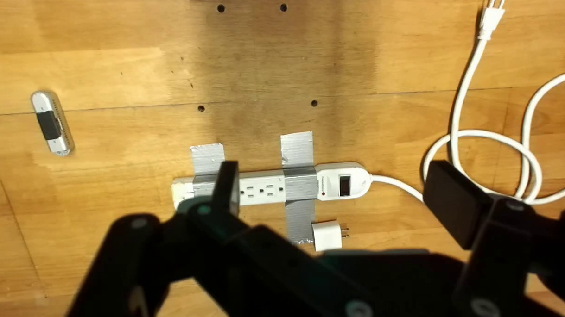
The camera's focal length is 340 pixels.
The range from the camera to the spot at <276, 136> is 499 mm.
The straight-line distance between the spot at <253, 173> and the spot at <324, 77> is 173 mm.
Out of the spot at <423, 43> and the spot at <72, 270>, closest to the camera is the spot at <423, 43>.
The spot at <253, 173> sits 510 mm from the camera.
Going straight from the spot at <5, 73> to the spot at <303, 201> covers 447 mm.
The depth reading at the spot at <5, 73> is 447 mm.
